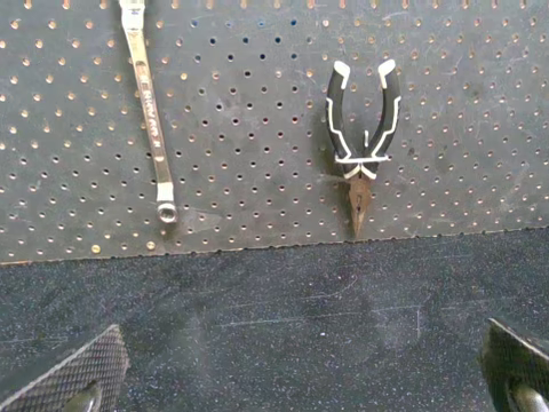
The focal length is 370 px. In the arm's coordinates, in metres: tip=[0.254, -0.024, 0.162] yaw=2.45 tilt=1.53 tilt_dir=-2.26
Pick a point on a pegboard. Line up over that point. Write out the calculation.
Pegboard: pixel (508, 136)
Spot straight below the gripper: below the image
Error right in the image: about 0.190 m
Error up in the image: about 0.294 m
Image right, in the arm's axes = (cos(yaw), sin(yaw)) = (cos(2.45), sin(2.45)) = (-0.770, 0.638)
Image up, in the arm's axes = (-sin(yaw), cos(yaw)) = (-0.638, -0.770)
Move = error right * image right + error up * image up = 0.190 * (-0.770, 0.638) + 0.294 * (-0.638, -0.770) = (-0.334, -0.105) m
Goal = tip + move = (0.254, -0.024) + (-0.334, -0.105) = (-0.080, -0.129) m
Distance to move = sqrt((-0.334)^2 + (-0.105)^2) = 0.350 m
Lined up before the move (within 0.02 m)? 0.350 >= 0.02, so no
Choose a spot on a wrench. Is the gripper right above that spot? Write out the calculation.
Wrench: pixel (148, 103)
Spot straight below the gripper: below the image
Error right in the image: about -0.134 m
Error up in the image: about 0.228 m
Image right, in the arm's axes = (cos(yaw), sin(yaw)) = (cos(2.45), sin(2.45)) = (-0.770, 0.638)
Image up, in the arm's axes = (-sin(yaw), cos(yaw)) = (-0.638, -0.770)
Move = error right * image right + error up * image up = -0.134 * (-0.770, 0.638) + 0.228 * (-0.638, -0.770) = (-0.042, -0.261) m
Goal = tip + move = (0.254, -0.024) + (-0.042, -0.261) = (0.212, -0.285) m
Distance to move = sqrt((-0.042)^2 + (-0.261)^2) = 0.264 m
Lined up (within 0.02 m)? 0.264 >= 0.02, so no
